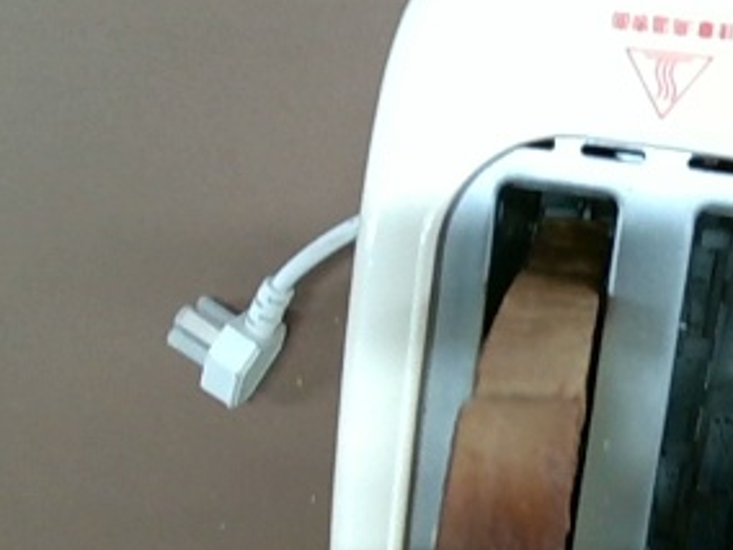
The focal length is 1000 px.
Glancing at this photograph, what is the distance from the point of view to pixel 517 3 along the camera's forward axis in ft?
0.650

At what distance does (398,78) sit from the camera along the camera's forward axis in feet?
0.691

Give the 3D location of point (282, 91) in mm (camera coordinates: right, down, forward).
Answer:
(-29, -67, 383)

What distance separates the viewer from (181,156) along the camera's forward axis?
0.399 metres

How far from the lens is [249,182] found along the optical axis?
0.392 metres

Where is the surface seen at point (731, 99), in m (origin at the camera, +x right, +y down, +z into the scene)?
(0.071, -0.035, 0.189)

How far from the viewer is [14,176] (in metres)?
0.420

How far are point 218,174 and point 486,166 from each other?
8.09 inches

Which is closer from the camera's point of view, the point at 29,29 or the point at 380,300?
the point at 380,300

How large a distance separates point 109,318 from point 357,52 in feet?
0.476

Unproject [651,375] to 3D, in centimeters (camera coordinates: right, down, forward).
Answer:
(6.1, 2.1, 20.6)

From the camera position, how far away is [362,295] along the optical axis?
0.220 m

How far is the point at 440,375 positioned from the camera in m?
0.215

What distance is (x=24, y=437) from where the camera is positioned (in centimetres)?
43.7

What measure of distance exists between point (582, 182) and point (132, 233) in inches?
9.59

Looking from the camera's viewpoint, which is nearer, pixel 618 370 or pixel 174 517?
pixel 618 370

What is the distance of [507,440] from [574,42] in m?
0.087

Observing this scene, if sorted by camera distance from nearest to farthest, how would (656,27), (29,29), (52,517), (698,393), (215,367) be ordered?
(656,27), (698,393), (215,367), (29,29), (52,517)

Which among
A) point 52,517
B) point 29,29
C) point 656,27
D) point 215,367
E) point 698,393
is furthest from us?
point 52,517

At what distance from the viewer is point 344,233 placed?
0.376 m

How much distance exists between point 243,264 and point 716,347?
225 mm

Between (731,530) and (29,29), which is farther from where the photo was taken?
(29,29)
